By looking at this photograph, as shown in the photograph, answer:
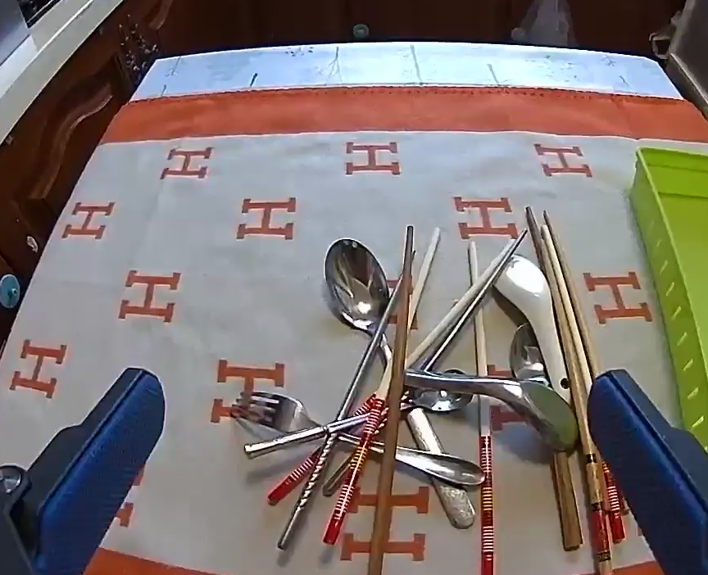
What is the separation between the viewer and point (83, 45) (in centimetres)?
54.7

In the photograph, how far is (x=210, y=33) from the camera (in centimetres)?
98.7

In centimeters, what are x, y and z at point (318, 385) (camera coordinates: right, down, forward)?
(-2.3, 6.4, 32.5)

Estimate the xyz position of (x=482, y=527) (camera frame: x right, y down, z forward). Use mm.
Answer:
(73, 142, 264)

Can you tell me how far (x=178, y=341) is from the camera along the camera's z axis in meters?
0.348

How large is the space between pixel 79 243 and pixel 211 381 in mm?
197

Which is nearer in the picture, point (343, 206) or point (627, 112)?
point (343, 206)

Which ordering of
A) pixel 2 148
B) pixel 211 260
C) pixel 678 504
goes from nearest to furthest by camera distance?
pixel 678 504 < pixel 211 260 < pixel 2 148

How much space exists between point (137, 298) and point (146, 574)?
0.208 meters

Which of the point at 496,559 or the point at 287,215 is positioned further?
the point at 287,215

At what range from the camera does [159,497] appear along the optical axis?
283 mm

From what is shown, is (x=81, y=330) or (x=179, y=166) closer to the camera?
(x=81, y=330)

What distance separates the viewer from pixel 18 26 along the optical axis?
45.8 centimetres

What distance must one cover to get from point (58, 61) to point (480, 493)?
61.4 cm

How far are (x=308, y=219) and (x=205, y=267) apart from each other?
0.303ft

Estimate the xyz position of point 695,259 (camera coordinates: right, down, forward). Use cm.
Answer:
(28.6, -1.6, 35.4)

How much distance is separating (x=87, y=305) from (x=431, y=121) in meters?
0.357

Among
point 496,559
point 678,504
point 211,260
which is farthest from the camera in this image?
point 211,260

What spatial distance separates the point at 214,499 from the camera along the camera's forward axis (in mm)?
283

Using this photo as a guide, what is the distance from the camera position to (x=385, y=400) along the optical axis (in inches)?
11.72

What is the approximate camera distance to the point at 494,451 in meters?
0.290

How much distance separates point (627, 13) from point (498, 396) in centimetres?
112.5

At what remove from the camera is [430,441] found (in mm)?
294
